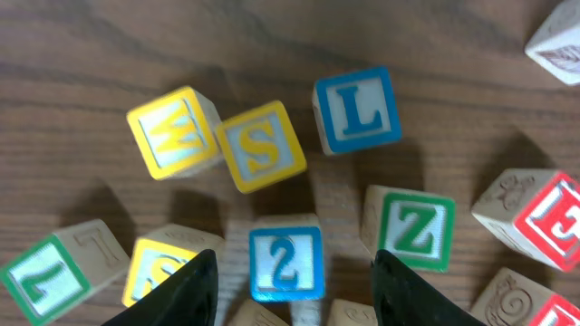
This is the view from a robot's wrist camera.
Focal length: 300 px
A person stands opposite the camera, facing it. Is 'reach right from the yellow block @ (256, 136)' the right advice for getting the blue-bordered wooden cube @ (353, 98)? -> No.
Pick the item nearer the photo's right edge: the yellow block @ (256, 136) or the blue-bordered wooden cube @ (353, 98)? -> The blue-bordered wooden cube.
